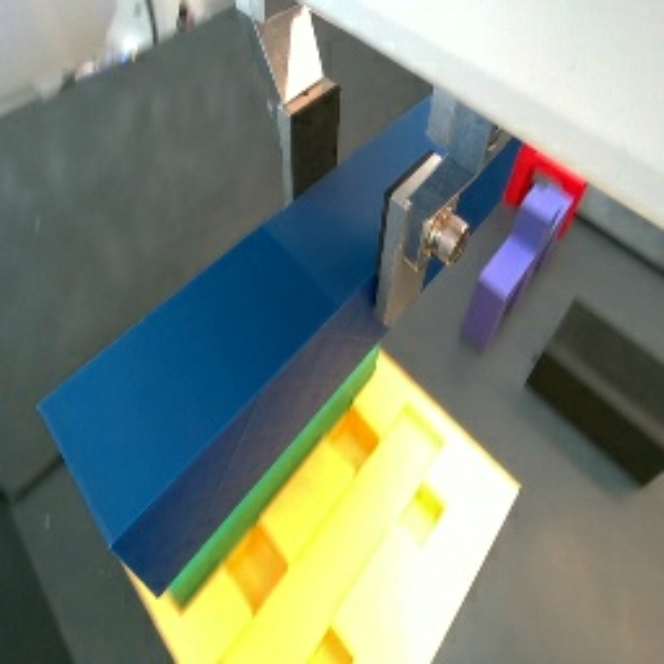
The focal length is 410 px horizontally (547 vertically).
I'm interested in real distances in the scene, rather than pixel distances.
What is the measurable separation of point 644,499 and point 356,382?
275 millimetres

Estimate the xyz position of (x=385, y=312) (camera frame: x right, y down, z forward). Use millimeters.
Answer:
(22, -6, 146)

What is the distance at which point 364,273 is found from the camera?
0.466ft

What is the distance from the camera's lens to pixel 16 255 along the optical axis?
0.343 metres

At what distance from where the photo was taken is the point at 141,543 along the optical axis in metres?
0.107

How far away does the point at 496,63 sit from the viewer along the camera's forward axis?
64 mm

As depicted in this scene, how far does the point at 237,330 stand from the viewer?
0.127m

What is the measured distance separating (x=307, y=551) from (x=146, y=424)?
0.213 meters

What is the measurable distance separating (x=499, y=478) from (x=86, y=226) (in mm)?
392

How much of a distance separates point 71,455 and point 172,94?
1.243 feet

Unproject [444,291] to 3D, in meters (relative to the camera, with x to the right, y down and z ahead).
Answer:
(0.141, -0.038, 0.473)

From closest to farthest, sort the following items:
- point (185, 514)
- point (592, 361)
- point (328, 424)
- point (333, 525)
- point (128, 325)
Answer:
point (185, 514), point (333, 525), point (328, 424), point (128, 325), point (592, 361)

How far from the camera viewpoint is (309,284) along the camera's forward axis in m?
0.139

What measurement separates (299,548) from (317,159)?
0.206 meters

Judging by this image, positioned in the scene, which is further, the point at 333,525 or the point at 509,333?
the point at 509,333

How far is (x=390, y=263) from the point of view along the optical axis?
13.1 centimetres

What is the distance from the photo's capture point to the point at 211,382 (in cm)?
11.8

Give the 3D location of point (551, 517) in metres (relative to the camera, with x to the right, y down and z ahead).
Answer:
(0.198, 0.120, 0.352)

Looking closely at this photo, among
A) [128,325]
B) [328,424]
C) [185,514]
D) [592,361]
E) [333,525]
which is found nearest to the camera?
[185,514]

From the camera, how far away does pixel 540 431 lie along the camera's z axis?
0.390 m

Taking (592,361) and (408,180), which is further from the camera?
(592,361)
